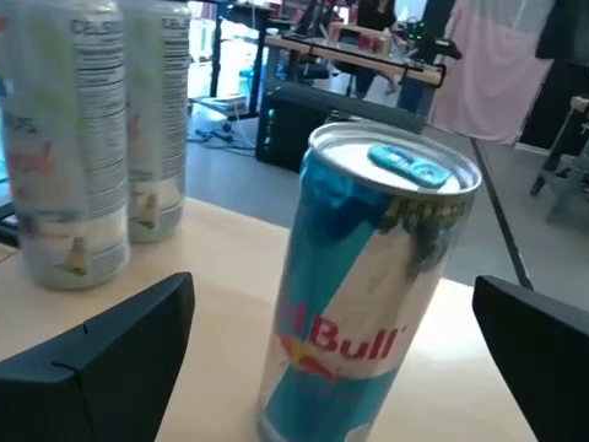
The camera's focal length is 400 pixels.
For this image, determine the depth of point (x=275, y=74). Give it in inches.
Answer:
116.2 inches
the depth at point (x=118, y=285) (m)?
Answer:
0.240 metres
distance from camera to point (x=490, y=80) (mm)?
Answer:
4184 millimetres
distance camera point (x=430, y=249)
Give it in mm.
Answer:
111 millimetres
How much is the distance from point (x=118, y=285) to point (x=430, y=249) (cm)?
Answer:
19.5 centimetres
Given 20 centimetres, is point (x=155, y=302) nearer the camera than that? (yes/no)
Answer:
Yes
